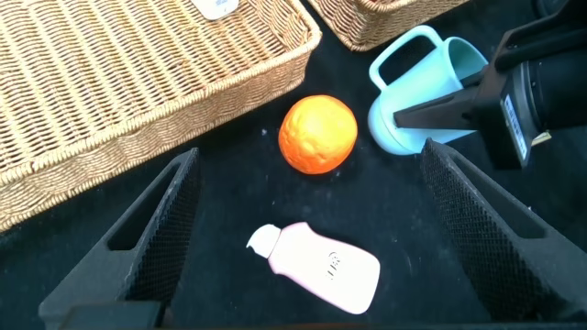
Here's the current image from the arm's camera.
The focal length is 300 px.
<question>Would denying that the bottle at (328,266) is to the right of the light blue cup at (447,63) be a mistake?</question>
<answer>no</answer>
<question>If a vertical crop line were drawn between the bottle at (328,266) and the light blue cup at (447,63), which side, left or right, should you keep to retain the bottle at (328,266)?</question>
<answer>left</answer>
